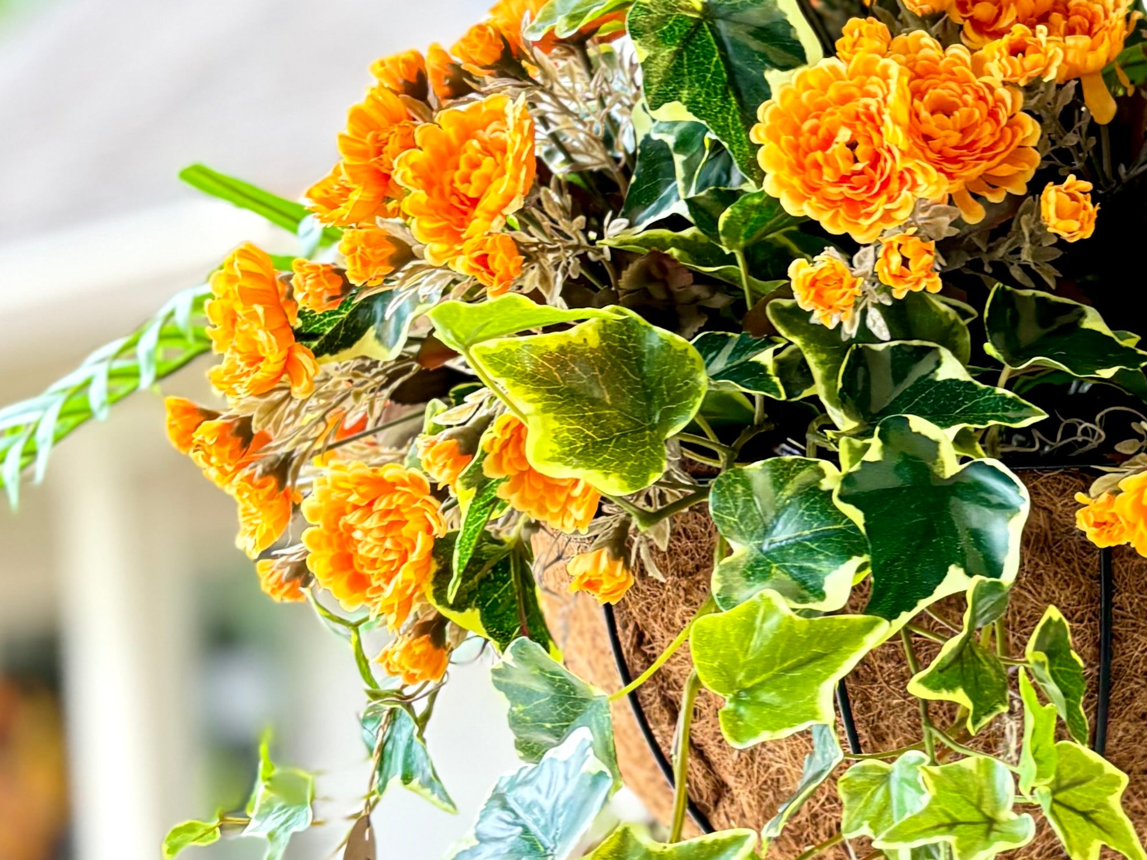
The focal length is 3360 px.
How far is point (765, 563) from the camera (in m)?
1.22
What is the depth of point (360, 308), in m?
1.34
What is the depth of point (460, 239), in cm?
127.9
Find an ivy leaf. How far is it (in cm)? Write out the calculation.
Position in the image: (598, 397)
Edge pixels: (472, 366), (696, 412)
Size in pixels = √((696 − 472)² + (412 − 366)²) = 229 px
Actual size ≈ 8.3 cm
Depth = focal length × actual size / size in pixels = 3360 × 8.3 / 229 = 121.8 cm
